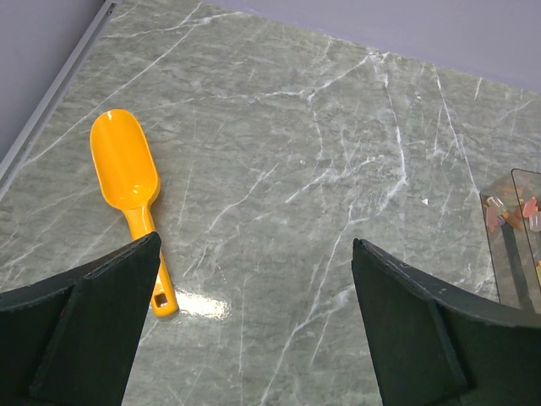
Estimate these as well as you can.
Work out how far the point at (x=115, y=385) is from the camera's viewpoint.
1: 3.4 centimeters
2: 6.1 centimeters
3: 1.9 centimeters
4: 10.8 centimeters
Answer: 4
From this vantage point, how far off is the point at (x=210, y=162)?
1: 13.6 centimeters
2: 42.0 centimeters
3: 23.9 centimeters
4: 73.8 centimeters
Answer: 2
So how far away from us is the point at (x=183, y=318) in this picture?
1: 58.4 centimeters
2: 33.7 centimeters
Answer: 2
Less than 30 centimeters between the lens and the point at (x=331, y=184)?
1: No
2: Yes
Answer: 1
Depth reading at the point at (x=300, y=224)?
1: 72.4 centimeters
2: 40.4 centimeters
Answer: 2
